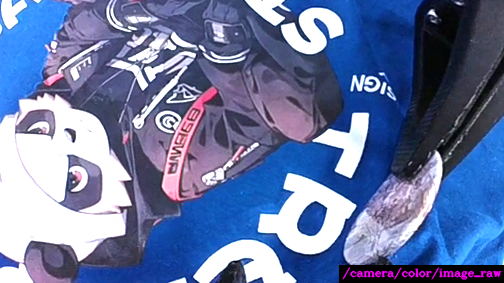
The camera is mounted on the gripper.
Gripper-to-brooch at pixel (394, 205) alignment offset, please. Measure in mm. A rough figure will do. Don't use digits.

Right twenty-six millimetres, then up seven millimetres

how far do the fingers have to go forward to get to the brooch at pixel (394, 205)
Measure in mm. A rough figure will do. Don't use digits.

Twenty millimetres

